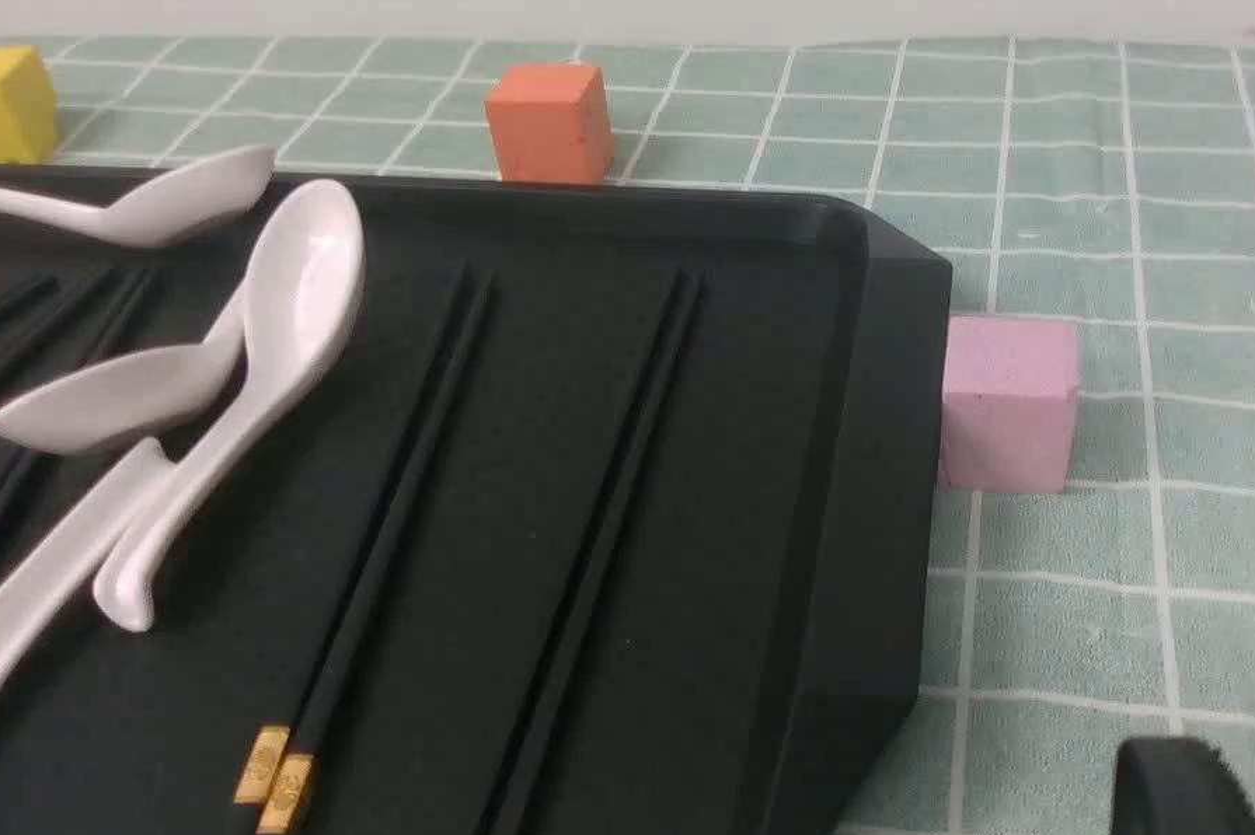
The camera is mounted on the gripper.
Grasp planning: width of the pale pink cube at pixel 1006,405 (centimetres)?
4 centimetres

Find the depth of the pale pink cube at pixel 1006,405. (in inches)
14 inches

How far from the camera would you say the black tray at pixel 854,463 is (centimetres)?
33 centimetres

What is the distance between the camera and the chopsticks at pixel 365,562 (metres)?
0.35 metres

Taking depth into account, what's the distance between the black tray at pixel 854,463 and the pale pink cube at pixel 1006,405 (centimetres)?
5 centimetres

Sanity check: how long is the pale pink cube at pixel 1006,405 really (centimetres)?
5 centimetres

